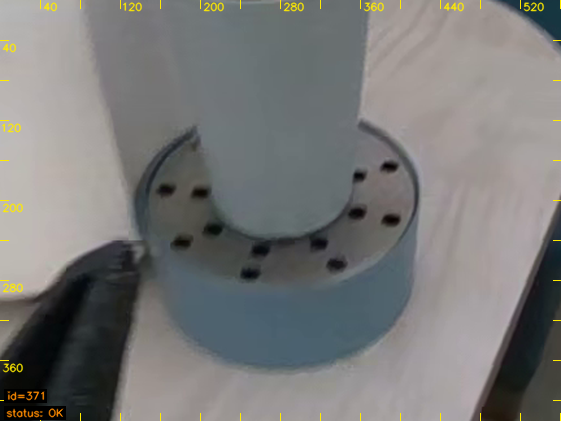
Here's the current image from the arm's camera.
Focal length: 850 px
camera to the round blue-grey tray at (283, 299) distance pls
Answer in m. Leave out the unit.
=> 0.332
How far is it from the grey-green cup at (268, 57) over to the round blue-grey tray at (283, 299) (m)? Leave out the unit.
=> 0.097
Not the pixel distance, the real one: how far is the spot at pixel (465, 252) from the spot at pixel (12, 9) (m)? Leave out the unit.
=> 0.229
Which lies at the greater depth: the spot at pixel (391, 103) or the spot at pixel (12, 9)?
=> spot at pixel (391, 103)
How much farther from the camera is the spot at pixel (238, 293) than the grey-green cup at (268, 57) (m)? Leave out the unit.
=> 0.046
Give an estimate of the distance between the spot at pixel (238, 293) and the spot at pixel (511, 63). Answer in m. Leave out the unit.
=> 0.279
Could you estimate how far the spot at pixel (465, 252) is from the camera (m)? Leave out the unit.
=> 0.407
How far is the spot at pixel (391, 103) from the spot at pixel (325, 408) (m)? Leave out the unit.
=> 0.221
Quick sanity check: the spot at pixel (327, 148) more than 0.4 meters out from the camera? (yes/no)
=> no
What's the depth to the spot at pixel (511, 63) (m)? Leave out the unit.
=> 0.528
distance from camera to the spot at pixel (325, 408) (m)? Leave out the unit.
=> 0.342
